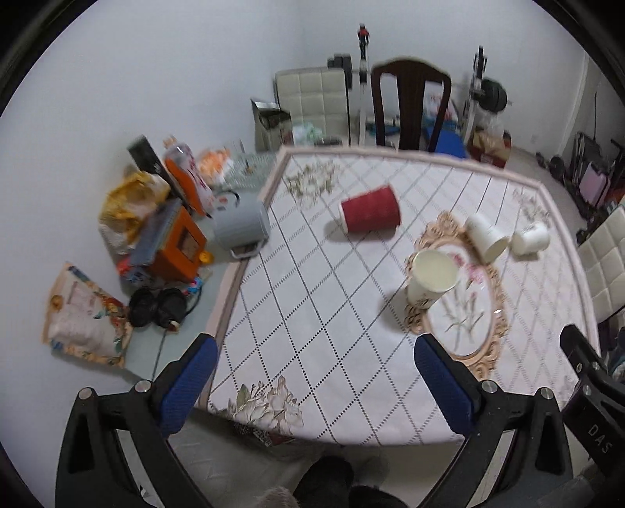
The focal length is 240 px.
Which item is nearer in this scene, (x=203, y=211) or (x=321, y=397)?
(x=321, y=397)

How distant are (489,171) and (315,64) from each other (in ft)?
6.121

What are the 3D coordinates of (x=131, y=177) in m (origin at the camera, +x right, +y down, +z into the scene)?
(-0.386, -0.183, 0.373)

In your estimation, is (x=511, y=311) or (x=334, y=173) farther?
(x=334, y=173)

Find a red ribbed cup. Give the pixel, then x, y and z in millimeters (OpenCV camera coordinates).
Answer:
(370, 215), at (103, -89, 423)

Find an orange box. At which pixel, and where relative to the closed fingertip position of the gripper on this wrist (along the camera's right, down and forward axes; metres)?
(175, 245), offset (-0.262, -0.070, 0.272)

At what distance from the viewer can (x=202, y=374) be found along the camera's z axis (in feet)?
0.296

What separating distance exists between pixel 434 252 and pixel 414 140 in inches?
41.34

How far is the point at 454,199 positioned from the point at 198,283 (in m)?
0.616

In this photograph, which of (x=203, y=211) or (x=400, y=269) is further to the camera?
(x=203, y=211)

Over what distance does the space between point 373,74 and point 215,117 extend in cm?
75.8

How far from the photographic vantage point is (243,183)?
1.972 ft

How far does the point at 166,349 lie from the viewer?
39.0cm

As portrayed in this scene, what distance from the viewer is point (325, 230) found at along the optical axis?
0.489 metres

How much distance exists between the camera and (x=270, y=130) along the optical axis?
0.954m

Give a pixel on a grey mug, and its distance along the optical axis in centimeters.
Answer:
(242, 226), 43.5 centimeters

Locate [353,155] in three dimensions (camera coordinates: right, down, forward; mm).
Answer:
(111, -307, 623)

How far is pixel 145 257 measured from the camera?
0.346 meters

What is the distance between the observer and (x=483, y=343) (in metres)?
0.324

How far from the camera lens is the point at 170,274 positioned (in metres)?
0.427
